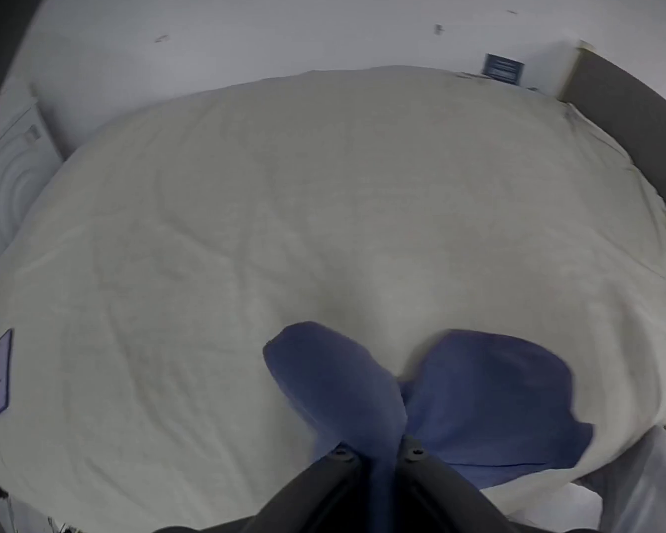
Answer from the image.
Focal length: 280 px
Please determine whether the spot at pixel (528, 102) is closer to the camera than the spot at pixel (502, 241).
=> No.
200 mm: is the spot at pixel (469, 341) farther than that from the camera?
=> Yes.
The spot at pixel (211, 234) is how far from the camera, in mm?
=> ~389 mm.
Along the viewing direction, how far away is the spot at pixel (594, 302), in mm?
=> ~294 mm.
